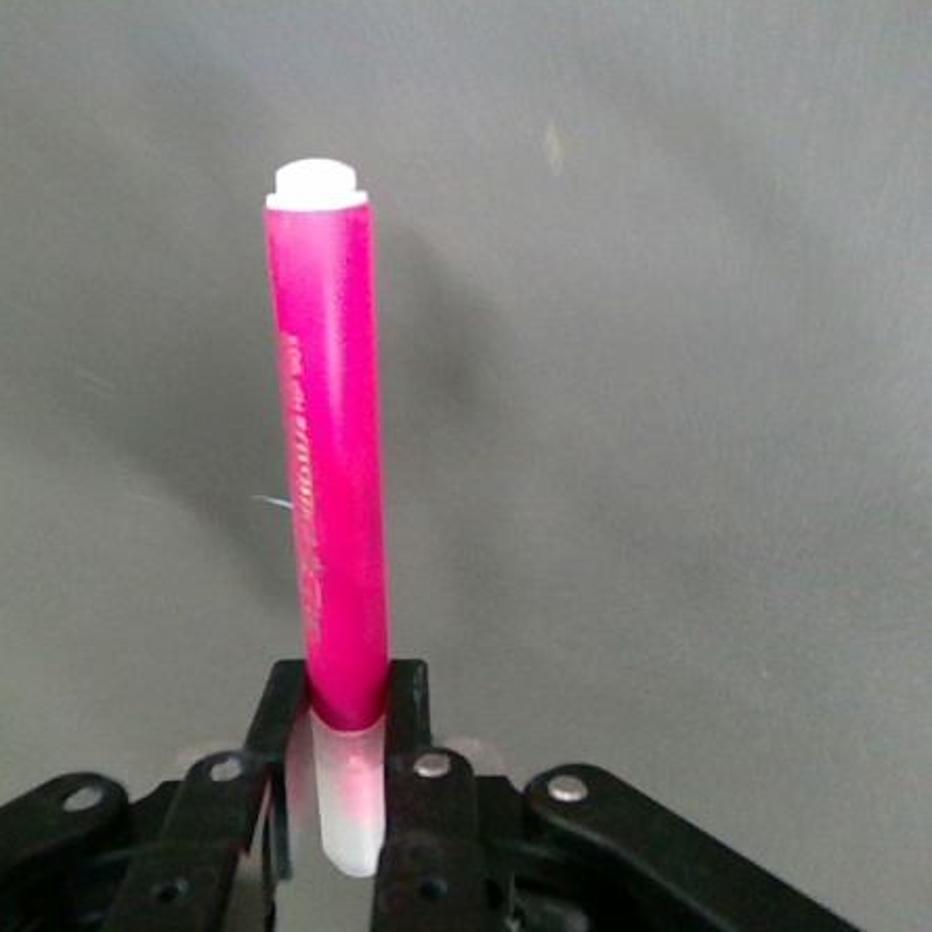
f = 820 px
Question: Any idea how wide the pink marker is in millimeters?
Answer: ~13 mm

Question: What is the distance between the camera and the pink marker in millimeters?
Answer: ~126 mm

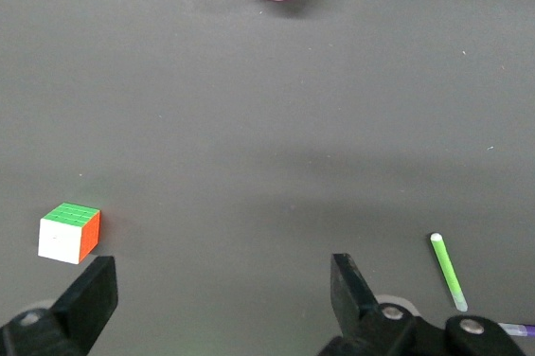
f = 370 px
Question: Any idea how wide the colour cube is in millimeters?
Answer: ~86 mm

Question: What is the distance between the camera and the colour cube in millimeters?
Answer: ~509 mm

